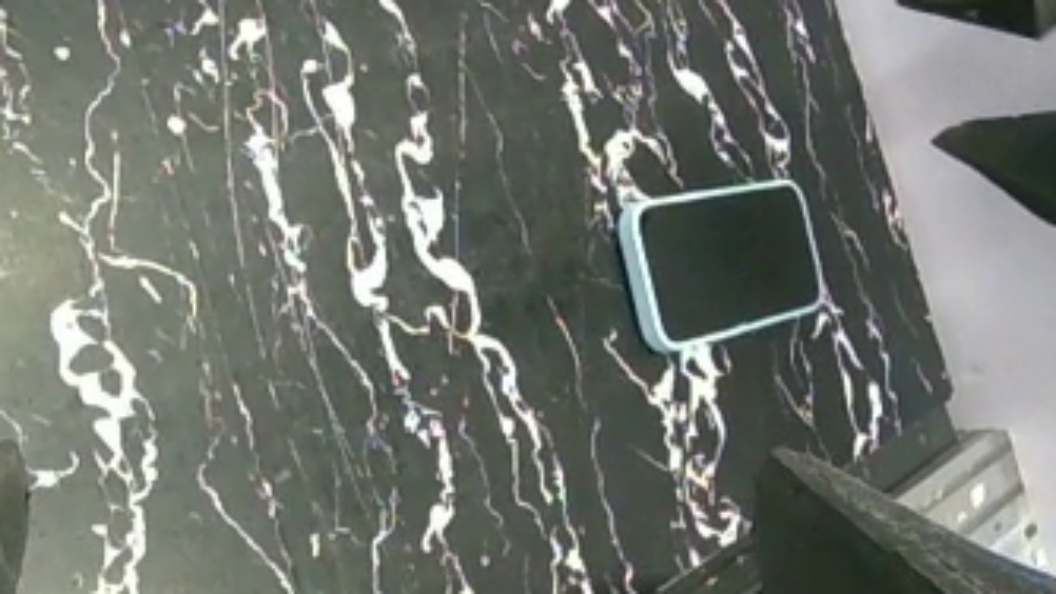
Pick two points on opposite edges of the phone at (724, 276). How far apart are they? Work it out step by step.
True span: about 7.6 cm
Edges: (705, 190), (737, 332)
Span in pixels = sqrt((737 - 705)^2 + (332 - 190)^2) = 146 px
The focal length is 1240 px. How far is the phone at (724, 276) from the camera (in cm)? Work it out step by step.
Distance from the camera = focal length * true span / span in pixels = 1240 * 7.6 / 146 = 64.5 cm
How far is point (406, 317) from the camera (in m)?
0.518
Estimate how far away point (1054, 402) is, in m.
0.788
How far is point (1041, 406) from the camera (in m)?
0.796
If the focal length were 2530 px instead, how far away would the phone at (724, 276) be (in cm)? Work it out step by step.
Distance from the camera = focal length * true span / span in pixels = 2530 * 7.6 / 146 = 131.7 cm
